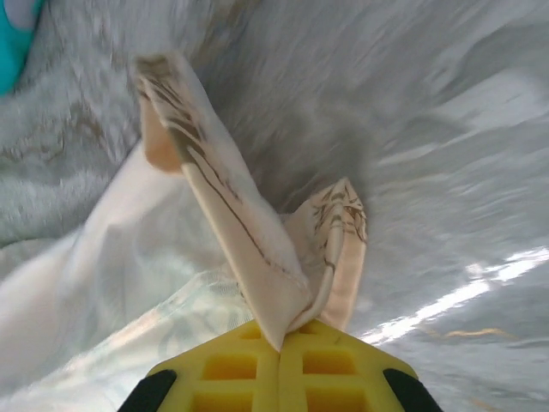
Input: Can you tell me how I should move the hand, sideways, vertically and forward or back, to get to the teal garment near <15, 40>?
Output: 157 millimetres left, then 77 millimetres up, then 154 millimetres forward
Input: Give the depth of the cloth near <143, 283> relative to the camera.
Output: 189 millimetres
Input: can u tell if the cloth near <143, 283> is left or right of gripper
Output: Left
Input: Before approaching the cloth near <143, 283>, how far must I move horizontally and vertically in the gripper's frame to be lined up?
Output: 76 millimetres left, then 48 millimetres down
